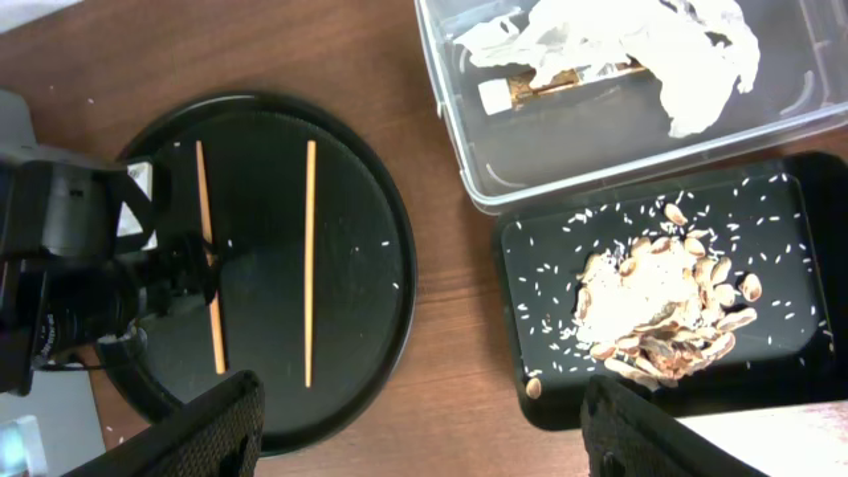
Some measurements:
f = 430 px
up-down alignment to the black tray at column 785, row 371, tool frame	Down by 0.176 metres
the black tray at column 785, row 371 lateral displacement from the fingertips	Right by 0.301 metres
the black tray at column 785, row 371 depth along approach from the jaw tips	0.206 metres
